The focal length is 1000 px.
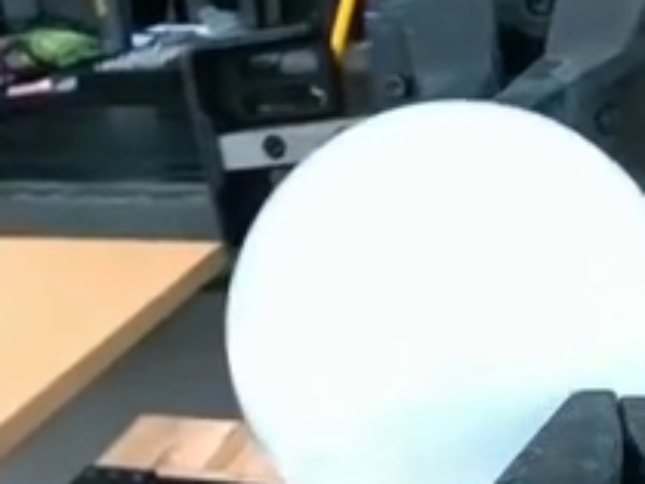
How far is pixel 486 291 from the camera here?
121 millimetres

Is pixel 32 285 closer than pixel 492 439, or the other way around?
pixel 492 439

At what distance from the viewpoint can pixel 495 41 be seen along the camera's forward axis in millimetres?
217

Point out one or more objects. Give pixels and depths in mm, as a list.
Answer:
- bulb (452, 322): 121 mm

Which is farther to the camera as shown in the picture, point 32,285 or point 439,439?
point 32,285

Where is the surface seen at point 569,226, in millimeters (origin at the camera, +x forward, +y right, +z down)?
(123, 31, -2)

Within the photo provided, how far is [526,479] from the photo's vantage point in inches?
3.12

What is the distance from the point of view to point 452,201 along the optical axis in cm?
12.5

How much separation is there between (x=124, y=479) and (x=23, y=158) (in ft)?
10.142

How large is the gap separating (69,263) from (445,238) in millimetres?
1055

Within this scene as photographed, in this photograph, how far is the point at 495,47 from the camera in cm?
21.6

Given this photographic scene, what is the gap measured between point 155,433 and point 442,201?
2.576 ft

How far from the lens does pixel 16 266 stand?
1.144 metres

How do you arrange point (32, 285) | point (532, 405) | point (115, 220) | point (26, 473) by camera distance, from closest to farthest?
point (532, 405) < point (26, 473) < point (32, 285) < point (115, 220)

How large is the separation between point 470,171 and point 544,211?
1.1 cm

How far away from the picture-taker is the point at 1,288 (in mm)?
1088

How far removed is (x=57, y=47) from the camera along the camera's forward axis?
2.316 m

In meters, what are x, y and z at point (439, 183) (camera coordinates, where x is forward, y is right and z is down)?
(0.126, 0.015, -0.007)
